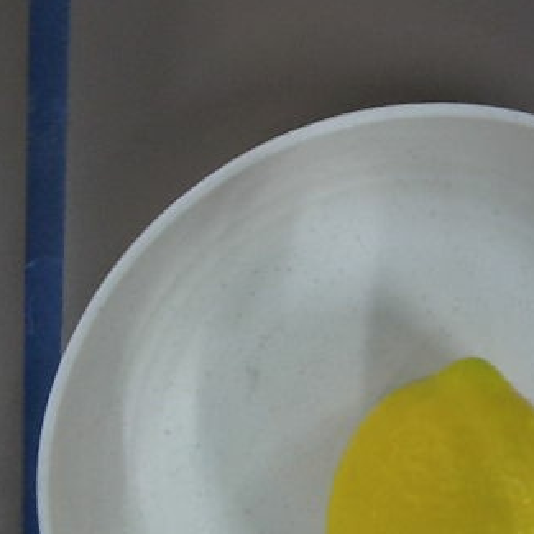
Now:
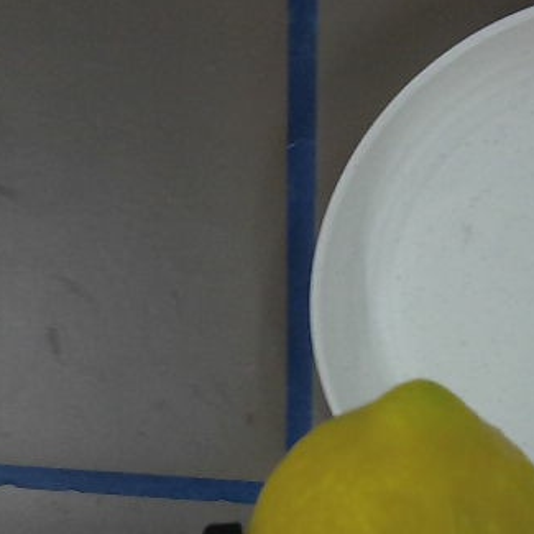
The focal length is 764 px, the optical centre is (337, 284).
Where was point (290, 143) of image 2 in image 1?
[27, 260]
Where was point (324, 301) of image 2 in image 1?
[60, 474]
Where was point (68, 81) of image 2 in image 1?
out of view
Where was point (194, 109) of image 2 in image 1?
out of view
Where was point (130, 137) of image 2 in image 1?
out of view
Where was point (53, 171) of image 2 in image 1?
out of view
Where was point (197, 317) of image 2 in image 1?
out of view
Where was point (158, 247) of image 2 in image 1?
out of view
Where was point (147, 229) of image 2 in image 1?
out of view
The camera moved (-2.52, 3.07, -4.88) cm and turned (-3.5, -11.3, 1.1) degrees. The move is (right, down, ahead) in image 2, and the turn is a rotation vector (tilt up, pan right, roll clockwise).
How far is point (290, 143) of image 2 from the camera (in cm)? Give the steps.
Same point in image 1: (27, 260)
Lens distortion: small
Corrected for the turn = (27, 260) rotated by (3.5, 11.3, -1.1) degrees = (190, 220)
Disparity in x = 190 - 290 = -100 px
Pixels from centre = 190 - 337 = -147 px
Depth = (focal length * move right - pixels from centre * move ahead) / disparity = (764 * (-2.52) - (-147) * (-4.88)) / (-100) = (-1925.28 - 717.36) / (-100) = -2642.64 / (-100) = 26.4 cm
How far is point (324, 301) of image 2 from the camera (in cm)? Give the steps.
Same point in image 1: (60, 474)
Lens distortion: small
Corrected for the turn = (60, 474) rotated by (3.5, 11.3, -1.1) degrees = (226, 421)
Disparity in y = 421 - 301 = 120 px
Pixels from centre = 421 - 284 = 137 px
Depth = (focal length * move down - pixels from centre * move ahead) / disparity = (764 * 3.07 - 137 * (-4.88)) / 120 = (2345.48 - (-668.56)) / 120 = 3014.04 / 120 = 25.1 cm
